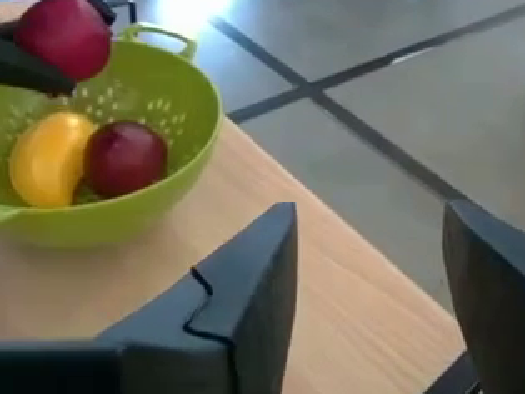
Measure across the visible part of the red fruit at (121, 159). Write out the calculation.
Real size: about 4.3 cm
Opposite edges: (85, 155), (165, 165)
Size in pixels = sqrt((165 - 85)^2 + (165 - 155)^2) = 81 px
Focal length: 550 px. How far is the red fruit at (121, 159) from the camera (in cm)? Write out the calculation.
Depth = focal length * real size / size in pixels = 550 * 4.3 / 81 = 29.2 cm
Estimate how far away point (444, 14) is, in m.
3.008
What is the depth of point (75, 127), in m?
0.319
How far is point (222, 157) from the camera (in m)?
0.382
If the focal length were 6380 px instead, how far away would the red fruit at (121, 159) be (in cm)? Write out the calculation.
Depth = focal length * real size / size in pixels = 6380 * 4.3 / 81 = 338.7 cm
